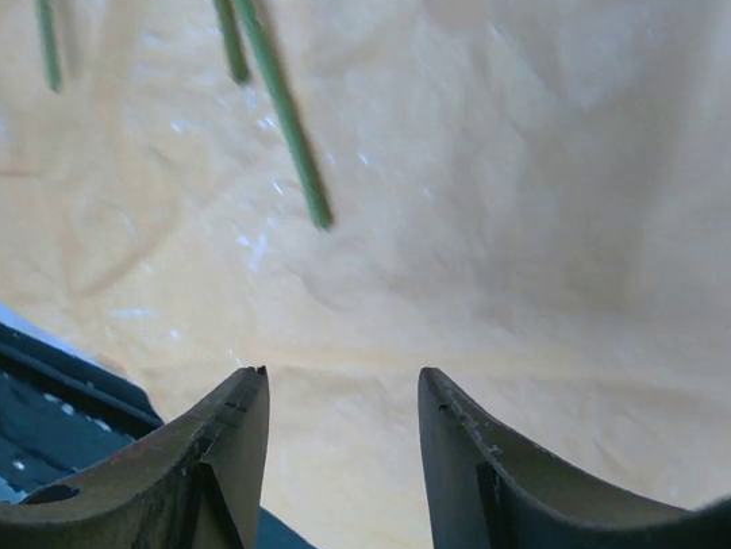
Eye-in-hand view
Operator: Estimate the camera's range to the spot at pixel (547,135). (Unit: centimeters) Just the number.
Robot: 15.1
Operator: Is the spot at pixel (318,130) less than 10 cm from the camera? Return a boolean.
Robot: False
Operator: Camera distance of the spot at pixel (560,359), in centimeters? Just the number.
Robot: 17.3
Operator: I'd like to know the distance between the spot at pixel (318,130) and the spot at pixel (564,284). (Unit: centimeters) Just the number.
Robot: 8.8
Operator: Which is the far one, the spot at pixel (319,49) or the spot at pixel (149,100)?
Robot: spot at pixel (149,100)
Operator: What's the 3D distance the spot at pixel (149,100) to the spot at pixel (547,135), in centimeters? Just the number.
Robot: 14.4
